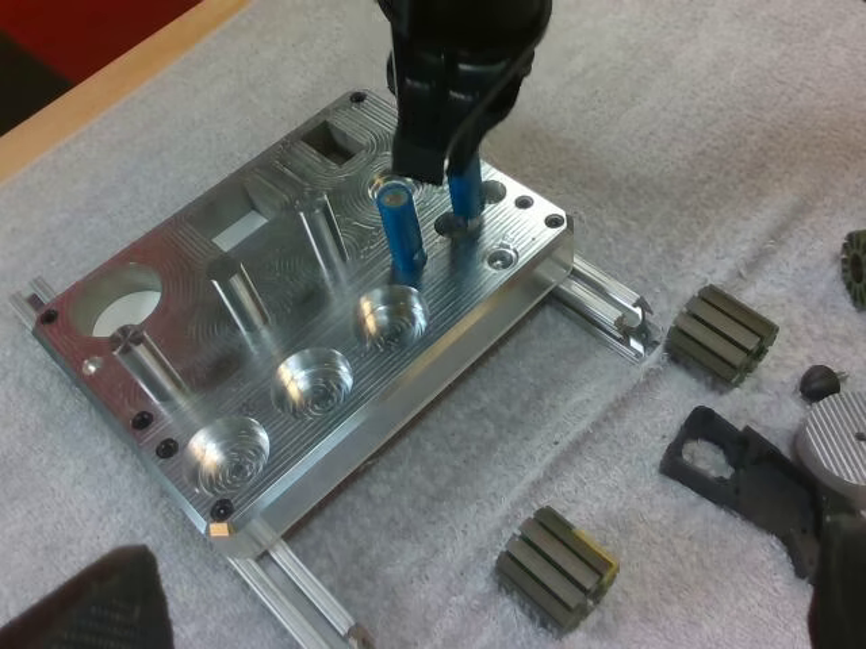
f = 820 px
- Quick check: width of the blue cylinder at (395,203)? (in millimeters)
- Roughly 17mm.
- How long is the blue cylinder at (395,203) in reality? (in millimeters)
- Roughly 47mm.
